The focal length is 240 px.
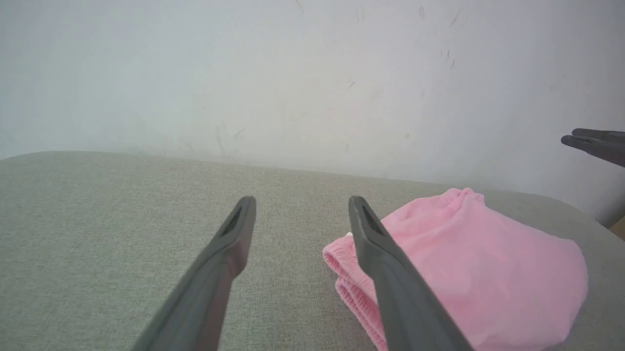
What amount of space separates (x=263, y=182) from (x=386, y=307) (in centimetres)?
28.5

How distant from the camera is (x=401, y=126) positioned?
517 millimetres

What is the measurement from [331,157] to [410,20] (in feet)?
0.96

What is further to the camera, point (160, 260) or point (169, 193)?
point (169, 193)

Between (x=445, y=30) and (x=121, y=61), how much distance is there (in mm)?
552

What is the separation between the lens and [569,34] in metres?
0.43

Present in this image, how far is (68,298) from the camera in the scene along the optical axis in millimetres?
167

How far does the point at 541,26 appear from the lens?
42.2 cm

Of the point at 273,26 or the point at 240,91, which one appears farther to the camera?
the point at 240,91

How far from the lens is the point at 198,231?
238 mm

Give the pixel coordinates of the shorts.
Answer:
[489,273]

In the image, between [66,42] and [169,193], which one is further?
[66,42]

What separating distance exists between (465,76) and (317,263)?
1.536 ft

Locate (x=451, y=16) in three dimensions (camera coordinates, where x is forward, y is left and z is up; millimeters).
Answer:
(402, -241, 264)

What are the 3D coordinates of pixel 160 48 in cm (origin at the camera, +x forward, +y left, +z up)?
(38.5, 24.4, 19.8)

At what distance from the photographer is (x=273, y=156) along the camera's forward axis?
525 millimetres

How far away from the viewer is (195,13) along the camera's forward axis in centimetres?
36.4

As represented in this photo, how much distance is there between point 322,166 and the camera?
555 mm
